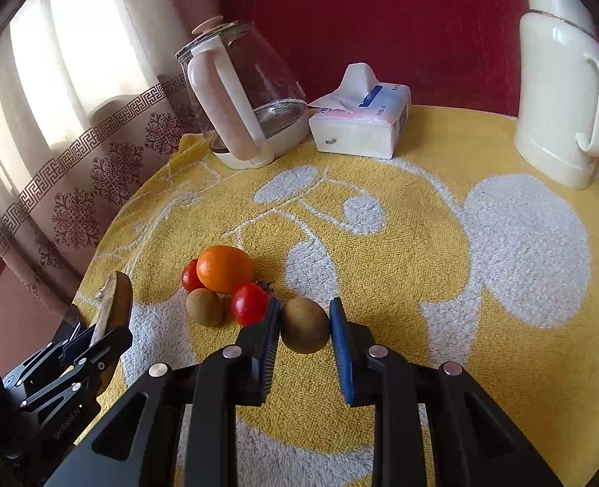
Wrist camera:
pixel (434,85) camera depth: 0.518 m
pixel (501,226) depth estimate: 0.140 m
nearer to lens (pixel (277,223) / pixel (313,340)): pixel (313,340)
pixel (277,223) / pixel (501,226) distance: 0.184 m
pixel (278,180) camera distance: 0.259 m
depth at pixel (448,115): 0.255 m
